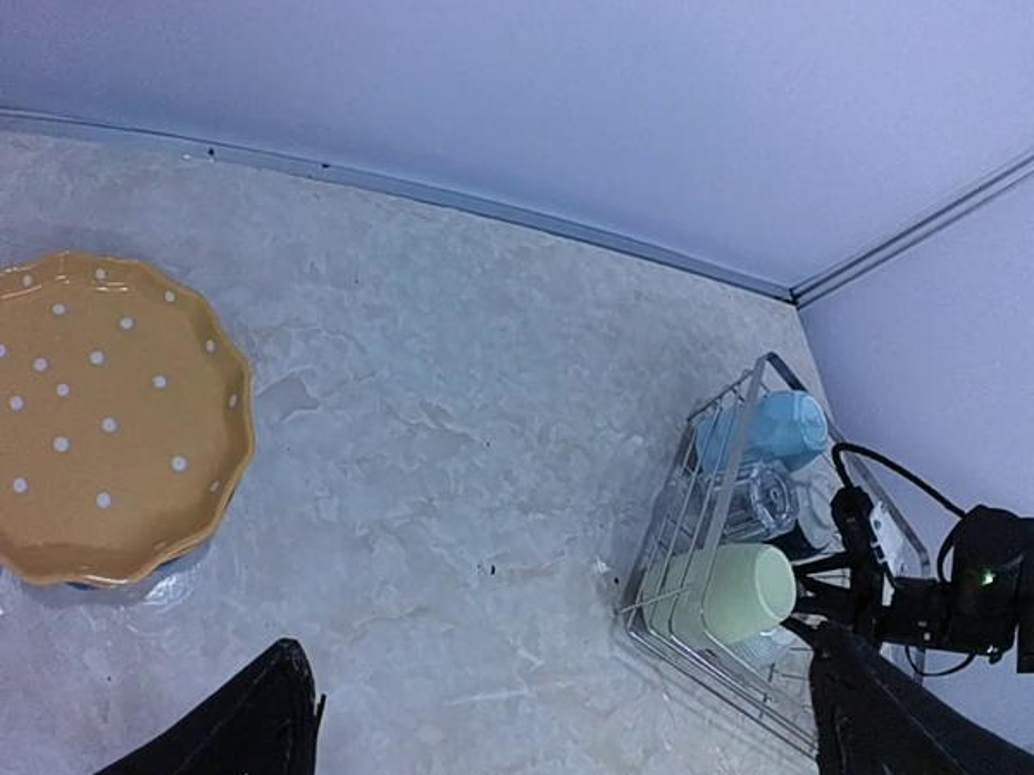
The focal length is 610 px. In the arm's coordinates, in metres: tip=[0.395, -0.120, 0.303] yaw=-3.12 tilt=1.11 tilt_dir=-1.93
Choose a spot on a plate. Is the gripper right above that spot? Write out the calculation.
Plate: pixel (128, 440)
Where the gripper would land: (258, 668)
Gap right in the image ≈ -0.097 m
Gap up in the image ≈ 0.103 m
Image right, in the arm's axes = (cos(yaw), sin(yaw)) = (cos(-3.12), sin(-3.12)) = (-1.000, -0.022)
Image up, in the arm's axes = (-sin(yaw), cos(yaw)) = (0.022, -1.000)
Move = gap right × image right + gap up × image up = -0.097 × (-1.000, -0.022) + 0.103 × (0.022, -1.000) = (0.099, -0.101) m
Target = tip + move = (0.395, -0.120) + (0.099, -0.101) = (0.494, -0.221) m
Distance to move = √(0.099² + (-0.101)²) = 0.141 m
Lined up (within 0.02 m)? 0.141 ≥ 0.02, so no
